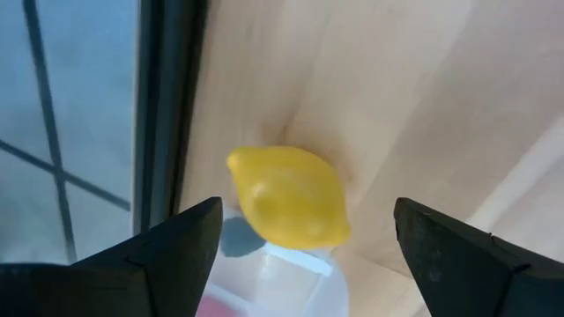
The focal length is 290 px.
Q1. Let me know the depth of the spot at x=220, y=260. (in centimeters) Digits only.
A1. 19.7

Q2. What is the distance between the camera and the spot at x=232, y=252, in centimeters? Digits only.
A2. 18.8

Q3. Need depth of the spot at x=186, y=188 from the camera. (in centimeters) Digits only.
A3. 17.7

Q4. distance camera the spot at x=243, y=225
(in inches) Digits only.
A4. 6.9

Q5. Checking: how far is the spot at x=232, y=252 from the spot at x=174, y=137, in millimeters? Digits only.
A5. 86

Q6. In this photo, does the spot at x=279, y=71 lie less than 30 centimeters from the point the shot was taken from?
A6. Yes.

